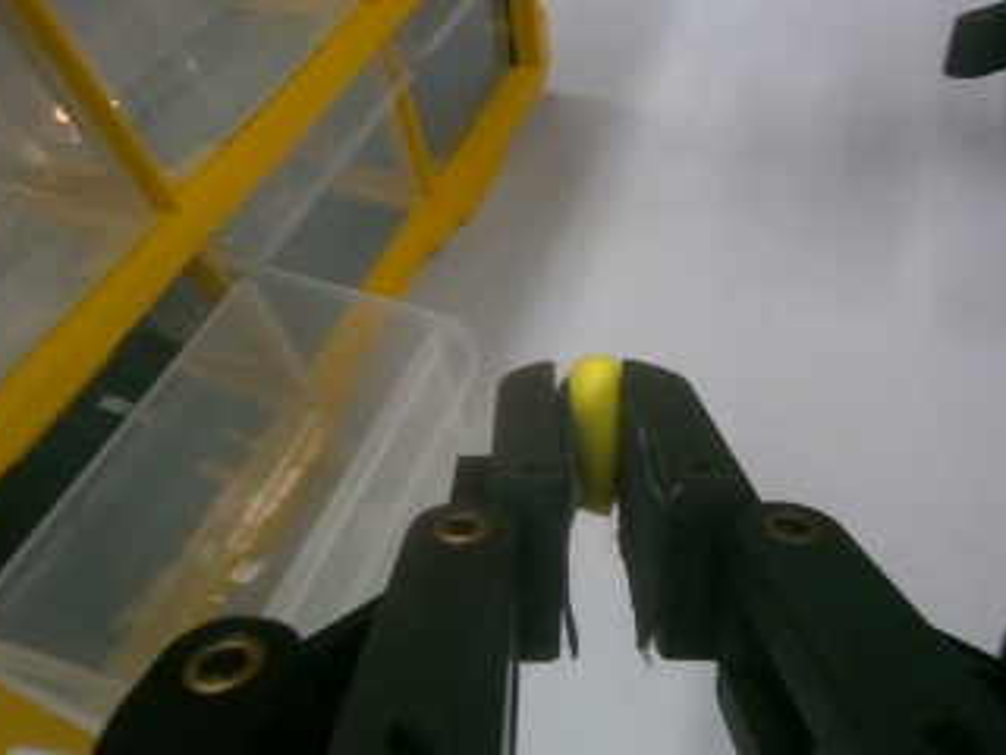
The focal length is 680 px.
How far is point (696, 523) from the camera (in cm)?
7.0
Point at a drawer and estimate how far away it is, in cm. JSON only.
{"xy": [334, 165], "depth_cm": 24.4}
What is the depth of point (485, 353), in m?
0.305
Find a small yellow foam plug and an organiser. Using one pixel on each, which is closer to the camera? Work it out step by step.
Small yellow foam plug: at (592, 379), depth: about 9.2 cm
Organiser: at (240, 504), depth: about 24.2 cm
Compare the depths: 9.2 < 24.2
Closer to the camera: small yellow foam plug
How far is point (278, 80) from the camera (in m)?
0.229
